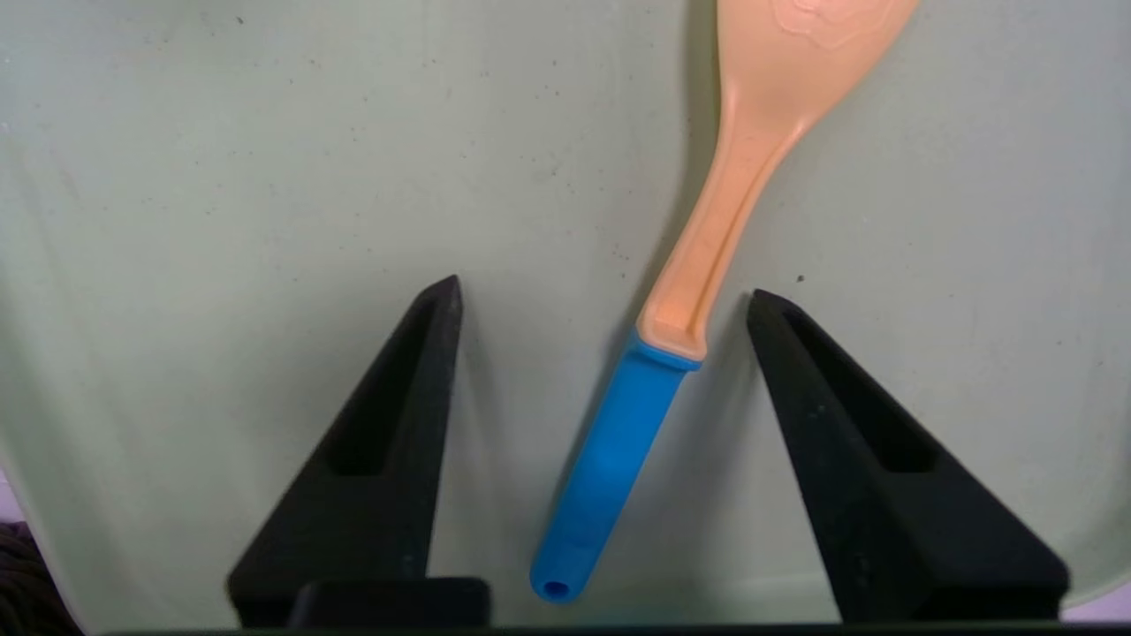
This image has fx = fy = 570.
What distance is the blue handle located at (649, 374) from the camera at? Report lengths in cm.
roughly 12 cm

